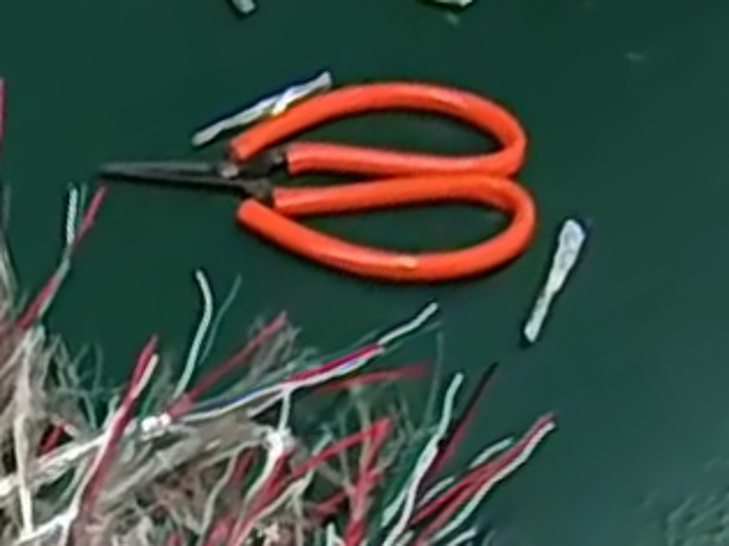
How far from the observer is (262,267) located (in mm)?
402

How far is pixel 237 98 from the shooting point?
1.439ft

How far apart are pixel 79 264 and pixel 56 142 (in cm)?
4.5

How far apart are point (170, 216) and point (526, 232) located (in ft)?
0.316

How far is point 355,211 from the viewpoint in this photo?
16.39 inches

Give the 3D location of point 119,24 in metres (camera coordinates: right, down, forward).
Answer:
(-0.074, -0.075, 0.455)

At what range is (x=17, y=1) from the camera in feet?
1.497

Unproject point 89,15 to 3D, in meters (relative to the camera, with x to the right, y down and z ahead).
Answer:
(-0.083, -0.078, 0.456)

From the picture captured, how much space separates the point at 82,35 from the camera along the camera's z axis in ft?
1.473

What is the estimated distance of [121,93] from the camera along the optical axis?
0.435m

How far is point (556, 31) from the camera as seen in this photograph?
0.480 m

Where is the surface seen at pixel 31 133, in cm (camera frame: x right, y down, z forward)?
(-9.3, -3.9, 41.8)

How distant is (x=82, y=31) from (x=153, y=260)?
0.093 m

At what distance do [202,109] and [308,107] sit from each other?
0.103ft

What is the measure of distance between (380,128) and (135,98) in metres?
0.071

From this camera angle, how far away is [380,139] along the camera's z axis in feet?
1.412

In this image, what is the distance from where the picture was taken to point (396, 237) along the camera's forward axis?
0.412 meters

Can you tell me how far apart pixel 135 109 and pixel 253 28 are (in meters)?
0.052
